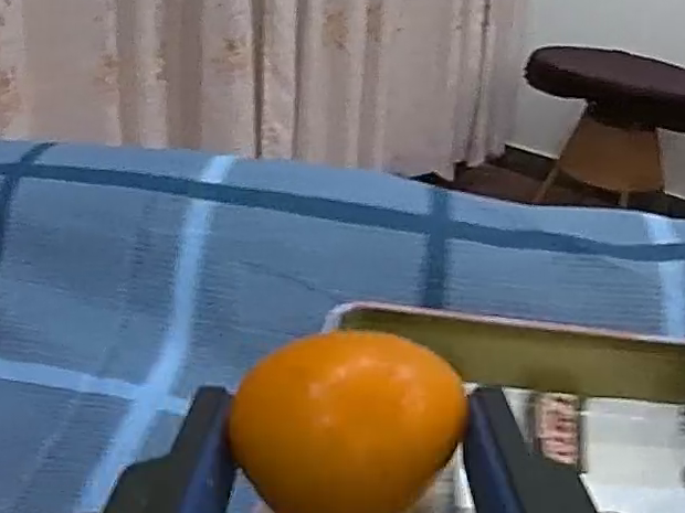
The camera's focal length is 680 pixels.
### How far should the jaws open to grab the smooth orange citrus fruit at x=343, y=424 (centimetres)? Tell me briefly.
Roughly 3.6 centimetres.

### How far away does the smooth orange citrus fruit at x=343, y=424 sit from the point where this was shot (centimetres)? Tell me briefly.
About 10.1 centimetres.

